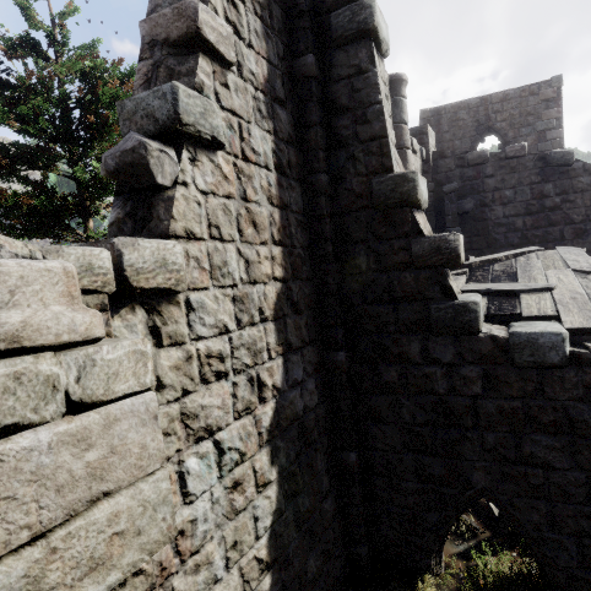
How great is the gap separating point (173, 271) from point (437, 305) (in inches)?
143

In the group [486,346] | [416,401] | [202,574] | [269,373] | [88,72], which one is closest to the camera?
[202,574]

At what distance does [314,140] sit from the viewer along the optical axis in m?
5.93

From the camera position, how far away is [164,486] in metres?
2.29

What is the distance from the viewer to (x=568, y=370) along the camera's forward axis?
4694mm

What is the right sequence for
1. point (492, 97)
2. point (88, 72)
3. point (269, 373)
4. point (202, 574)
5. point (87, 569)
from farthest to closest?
1. point (492, 97)
2. point (88, 72)
3. point (269, 373)
4. point (202, 574)
5. point (87, 569)

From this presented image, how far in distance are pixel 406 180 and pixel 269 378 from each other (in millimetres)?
3312

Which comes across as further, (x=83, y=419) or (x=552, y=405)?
(x=552, y=405)

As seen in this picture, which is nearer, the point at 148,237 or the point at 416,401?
the point at 148,237

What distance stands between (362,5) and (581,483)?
281 inches

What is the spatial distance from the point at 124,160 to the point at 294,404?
3387 mm

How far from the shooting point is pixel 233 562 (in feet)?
12.8

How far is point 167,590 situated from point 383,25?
738cm

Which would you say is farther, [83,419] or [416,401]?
[416,401]

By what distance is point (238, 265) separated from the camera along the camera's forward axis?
4422mm

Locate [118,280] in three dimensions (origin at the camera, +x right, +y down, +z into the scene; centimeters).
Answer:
(-131, -10, 308)

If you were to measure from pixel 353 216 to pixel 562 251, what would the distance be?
6318 millimetres

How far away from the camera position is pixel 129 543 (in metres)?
2.06

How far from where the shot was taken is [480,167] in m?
13.3

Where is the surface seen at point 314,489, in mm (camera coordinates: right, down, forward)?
(276, 2802, 5458)

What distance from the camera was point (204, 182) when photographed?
4075 mm

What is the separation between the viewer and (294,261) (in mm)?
5534

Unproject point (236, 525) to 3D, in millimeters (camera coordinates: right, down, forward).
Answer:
(-611, 2385, 3973)
